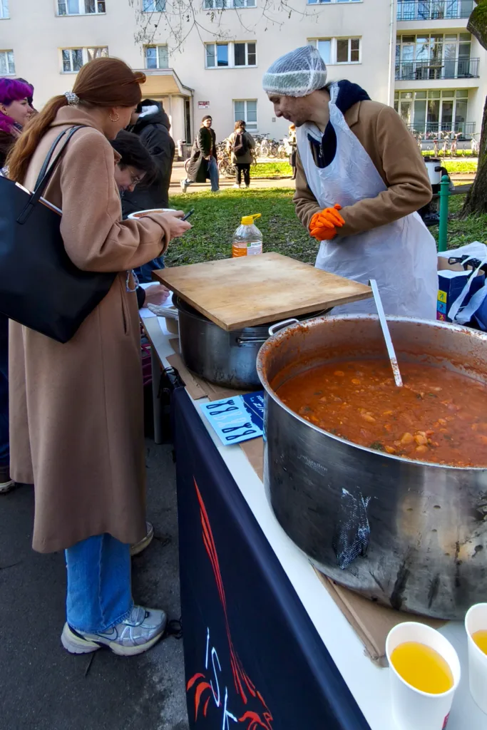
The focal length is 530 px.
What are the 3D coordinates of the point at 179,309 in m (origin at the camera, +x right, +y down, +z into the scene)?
(-0.19, -0.16, 1.57)

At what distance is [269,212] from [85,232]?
8.92 m

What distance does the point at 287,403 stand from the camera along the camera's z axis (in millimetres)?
1085

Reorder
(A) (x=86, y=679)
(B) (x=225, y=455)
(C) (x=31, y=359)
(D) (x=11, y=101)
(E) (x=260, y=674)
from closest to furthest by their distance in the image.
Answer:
(E) (x=260, y=674)
(B) (x=225, y=455)
(C) (x=31, y=359)
(A) (x=86, y=679)
(D) (x=11, y=101)

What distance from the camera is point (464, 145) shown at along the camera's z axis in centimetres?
2531

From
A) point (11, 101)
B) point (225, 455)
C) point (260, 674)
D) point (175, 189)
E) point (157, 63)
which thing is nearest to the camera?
point (260, 674)

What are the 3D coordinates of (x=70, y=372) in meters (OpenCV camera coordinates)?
(-0.48, 0.02, 1.48)

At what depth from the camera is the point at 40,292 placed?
1.33m

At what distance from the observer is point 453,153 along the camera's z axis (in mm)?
23016

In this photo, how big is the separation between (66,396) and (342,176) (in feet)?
4.27

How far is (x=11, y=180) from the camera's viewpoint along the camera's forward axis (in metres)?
1.33

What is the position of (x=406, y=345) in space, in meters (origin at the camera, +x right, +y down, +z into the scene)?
(0.38, -0.05, 1.24)

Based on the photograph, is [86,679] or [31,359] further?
[86,679]

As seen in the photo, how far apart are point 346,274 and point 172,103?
2384cm

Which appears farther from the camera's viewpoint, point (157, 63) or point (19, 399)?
point (157, 63)

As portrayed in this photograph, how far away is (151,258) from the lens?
1519 mm

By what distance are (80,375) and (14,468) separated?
0.49 meters

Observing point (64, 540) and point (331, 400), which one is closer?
point (331, 400)

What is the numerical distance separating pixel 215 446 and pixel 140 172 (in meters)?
1.52

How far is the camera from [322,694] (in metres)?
0.72

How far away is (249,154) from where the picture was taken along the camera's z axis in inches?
542

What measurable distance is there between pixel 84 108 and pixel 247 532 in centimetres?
123

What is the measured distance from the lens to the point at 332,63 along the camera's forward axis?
75.9 feet
